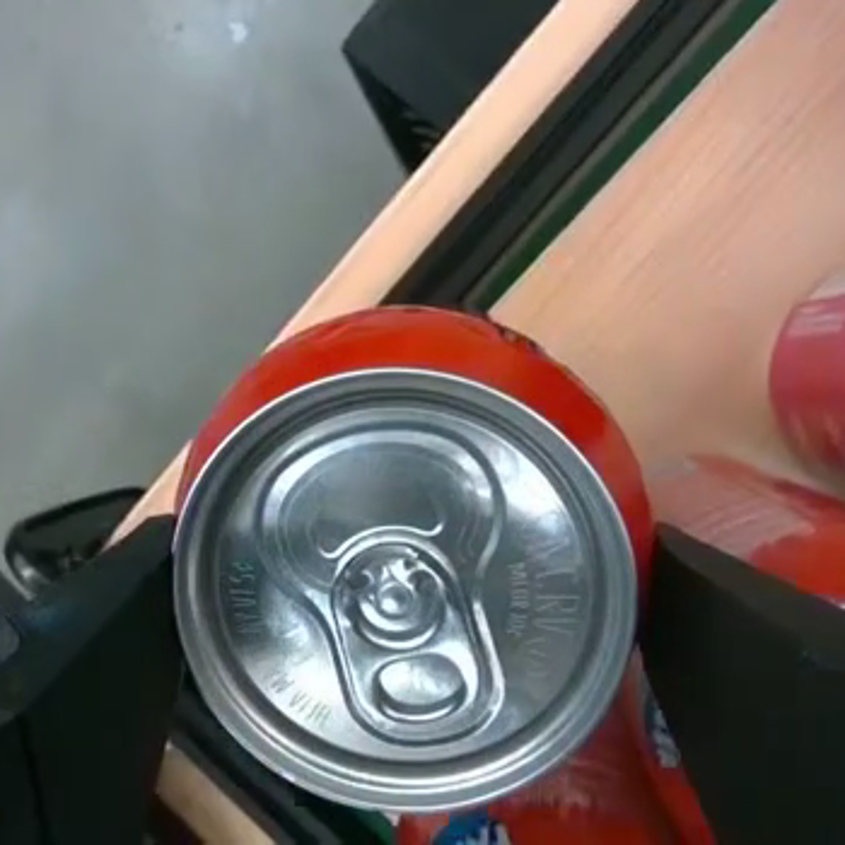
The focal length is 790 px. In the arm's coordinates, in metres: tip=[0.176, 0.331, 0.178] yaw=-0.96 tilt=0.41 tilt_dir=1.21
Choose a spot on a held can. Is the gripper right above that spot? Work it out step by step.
Held can: pixel (406, 583)
Spot straight below the gripper: (412, 554)
Error right in the picture ≈ 0.002 m
Error up in the picture ≈ 0.001 m
Picture right, in the arm's axes = (cos(yaw), sin(yaw)) = (cos(-0.96), sin(-0.96)) = (0.574, -0.819)
Picture up, in the arm's axes = (-sin(yaw), cos(yaw)) = (0.819, 0.574)
Move = error right * picture right + error up * picture up = 0.002 * (0.574, -0.819) + 0.001 * (0.819, 0.574) = (0.002, -0.001) m
New position = tip + move = (0.176, 0.331) + (0.002, -0.001) = (0.178, 0.330) m
Length of the move = sqrt(0.002^2 + (-0.001)^2) = 0.002 m
Lined up (within 0.02 m)? 0.002 < 0.02, so yes
